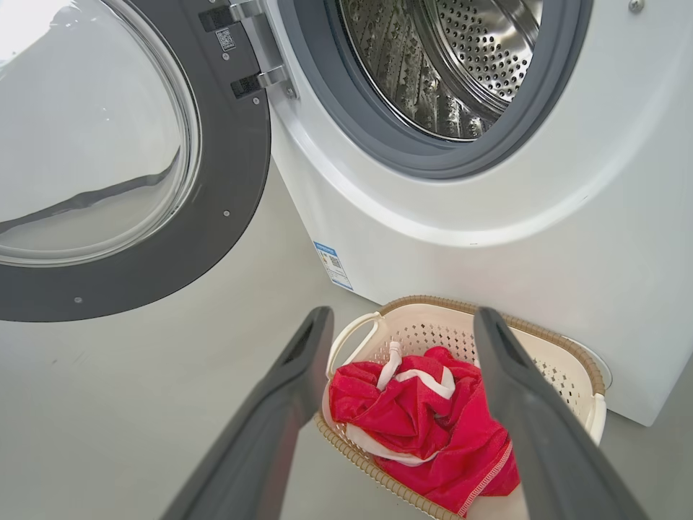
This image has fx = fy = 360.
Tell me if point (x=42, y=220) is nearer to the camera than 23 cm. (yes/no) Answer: no
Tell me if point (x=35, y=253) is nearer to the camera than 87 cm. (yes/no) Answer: yes
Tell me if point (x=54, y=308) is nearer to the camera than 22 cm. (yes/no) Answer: no
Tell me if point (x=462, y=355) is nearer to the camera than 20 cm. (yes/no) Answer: no
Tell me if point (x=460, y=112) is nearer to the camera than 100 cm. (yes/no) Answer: yes
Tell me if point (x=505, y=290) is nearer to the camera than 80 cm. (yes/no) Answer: yes
